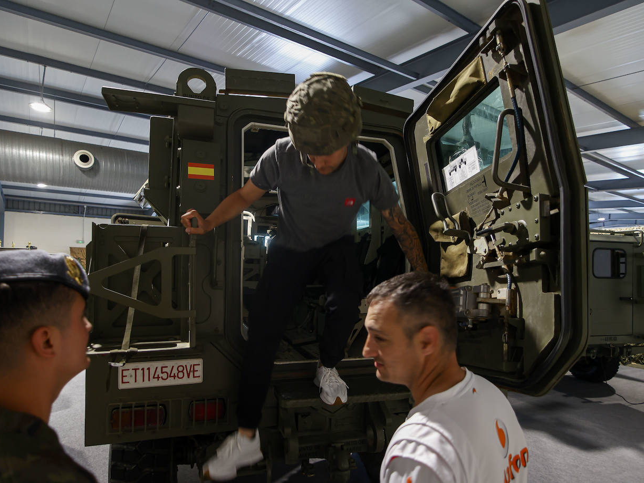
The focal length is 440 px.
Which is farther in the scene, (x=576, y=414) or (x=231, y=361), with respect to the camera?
(x=576, y=414)

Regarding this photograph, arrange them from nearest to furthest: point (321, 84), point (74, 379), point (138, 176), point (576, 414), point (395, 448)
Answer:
1. point (395, 448)
2. point (321, 84)
3. point (576, 414)
4. point (74, 379)
5. point (138, 176)

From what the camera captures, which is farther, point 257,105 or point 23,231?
point 23,231

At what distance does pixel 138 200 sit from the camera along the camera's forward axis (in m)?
5.23

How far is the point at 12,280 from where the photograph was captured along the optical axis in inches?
31.4

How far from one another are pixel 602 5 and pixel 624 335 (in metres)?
4.29

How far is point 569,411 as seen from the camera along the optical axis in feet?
16.7

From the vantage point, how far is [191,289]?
2227 millimetres

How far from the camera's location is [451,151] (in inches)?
115

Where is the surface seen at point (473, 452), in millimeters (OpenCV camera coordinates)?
(344, 477, 981)

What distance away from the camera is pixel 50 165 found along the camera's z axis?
7.54 meters

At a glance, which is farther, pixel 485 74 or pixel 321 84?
pixel 485 74

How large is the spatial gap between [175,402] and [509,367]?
5.54 feet

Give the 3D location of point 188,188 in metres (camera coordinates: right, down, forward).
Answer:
(-0.72, -0.29, 2.38)

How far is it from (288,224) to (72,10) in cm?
470

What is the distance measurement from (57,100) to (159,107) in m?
6.95

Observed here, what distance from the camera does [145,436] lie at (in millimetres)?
2096

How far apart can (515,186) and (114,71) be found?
6779 millimetres

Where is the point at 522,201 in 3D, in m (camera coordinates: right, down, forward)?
(0.96, -0.19, 2.06)

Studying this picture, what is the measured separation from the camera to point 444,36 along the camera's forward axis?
5.36 m

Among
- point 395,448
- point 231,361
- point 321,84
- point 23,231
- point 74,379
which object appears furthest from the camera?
point 23,231

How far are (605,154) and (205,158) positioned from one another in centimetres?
1010

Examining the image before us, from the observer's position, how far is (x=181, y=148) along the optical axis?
2434 mm
